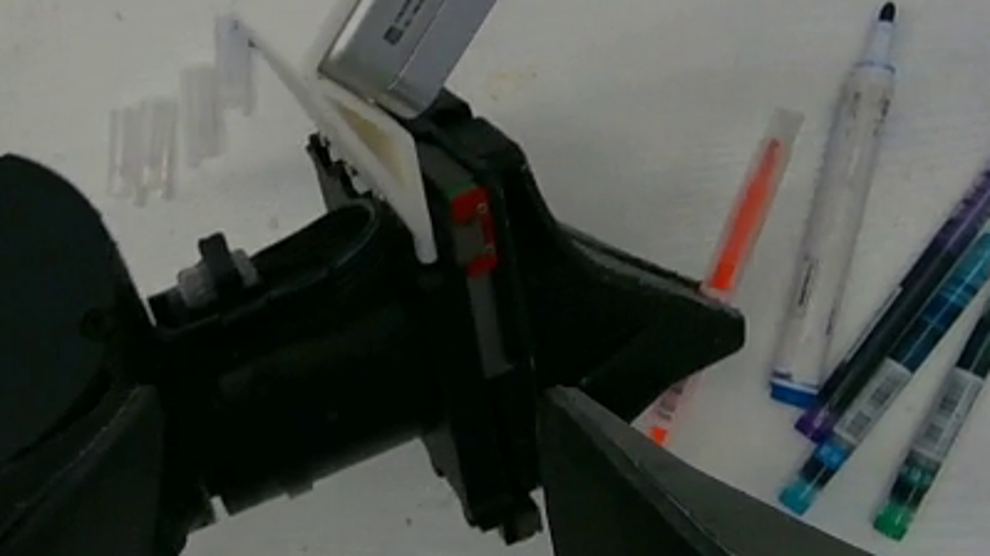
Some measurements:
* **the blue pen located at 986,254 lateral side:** Right.
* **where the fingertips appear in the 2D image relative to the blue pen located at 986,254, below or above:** Below.
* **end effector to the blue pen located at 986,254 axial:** 11.2 cm.
